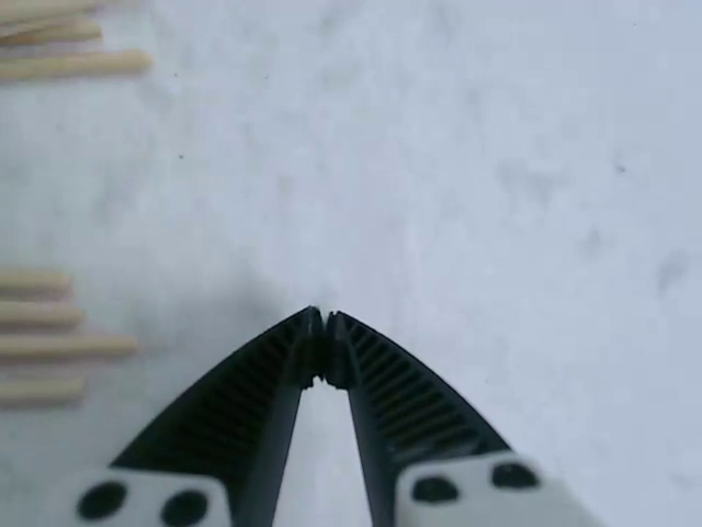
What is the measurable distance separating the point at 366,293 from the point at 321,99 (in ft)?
0.191

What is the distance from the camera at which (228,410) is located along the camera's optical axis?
0.095m

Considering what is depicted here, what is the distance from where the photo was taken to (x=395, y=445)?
0.284ft

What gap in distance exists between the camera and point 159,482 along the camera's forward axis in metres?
0.078

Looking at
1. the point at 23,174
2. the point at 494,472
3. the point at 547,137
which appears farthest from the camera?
the point at 547,137

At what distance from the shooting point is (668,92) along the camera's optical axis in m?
0.172

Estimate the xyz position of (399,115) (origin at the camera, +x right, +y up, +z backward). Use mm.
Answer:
(17, 42, -151)

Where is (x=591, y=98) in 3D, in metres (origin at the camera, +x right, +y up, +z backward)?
(0.082, 0.052, -0.166)

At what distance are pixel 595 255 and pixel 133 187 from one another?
0.140 metres

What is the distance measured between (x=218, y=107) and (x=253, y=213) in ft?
0.103

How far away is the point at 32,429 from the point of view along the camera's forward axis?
123mm

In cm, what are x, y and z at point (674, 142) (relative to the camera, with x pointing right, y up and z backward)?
(11.2, 3.9, -17.0)

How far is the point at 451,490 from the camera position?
0.077m

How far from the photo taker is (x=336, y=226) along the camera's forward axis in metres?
0.143

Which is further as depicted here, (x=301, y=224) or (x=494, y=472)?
(x=301, y=224)

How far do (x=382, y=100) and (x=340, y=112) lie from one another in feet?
0.045

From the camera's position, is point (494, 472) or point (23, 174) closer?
point (494, 472)

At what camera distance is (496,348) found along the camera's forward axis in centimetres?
15.0

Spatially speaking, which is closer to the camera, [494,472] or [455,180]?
[494,472]

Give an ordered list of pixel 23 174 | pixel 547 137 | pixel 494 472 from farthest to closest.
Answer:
pixel 547 137, pixel 23 174, pixel 494 472

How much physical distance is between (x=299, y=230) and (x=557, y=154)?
0.087 metres

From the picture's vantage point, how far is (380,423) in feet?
0.301
